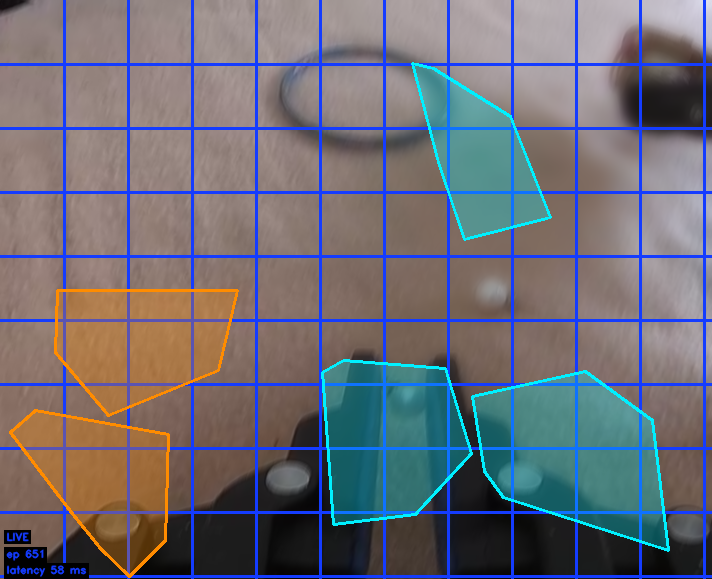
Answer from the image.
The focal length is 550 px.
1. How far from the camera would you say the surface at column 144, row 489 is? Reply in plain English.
Maybe 12.0 centimeters.
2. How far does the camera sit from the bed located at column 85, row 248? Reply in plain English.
Around 16.0 centimeters.
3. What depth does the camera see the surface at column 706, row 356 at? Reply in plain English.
That's 14.7 centimeters.
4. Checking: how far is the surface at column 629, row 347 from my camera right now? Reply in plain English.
Depth: 14.9 centimeters.
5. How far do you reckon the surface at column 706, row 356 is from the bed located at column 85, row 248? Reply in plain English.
~19.9 centimeters
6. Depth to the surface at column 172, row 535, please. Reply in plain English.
Maybe 7.4 centimeters.
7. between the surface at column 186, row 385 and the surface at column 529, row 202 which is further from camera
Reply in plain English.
The surface at column 529, row 202 sits farther back.
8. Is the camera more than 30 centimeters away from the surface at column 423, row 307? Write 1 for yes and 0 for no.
0
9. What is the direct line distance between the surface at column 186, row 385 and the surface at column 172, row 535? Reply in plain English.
Just about 6.6 centimeters.
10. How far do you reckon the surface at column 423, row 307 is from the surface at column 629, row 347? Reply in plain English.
My estimate is 6.4 centimeters.
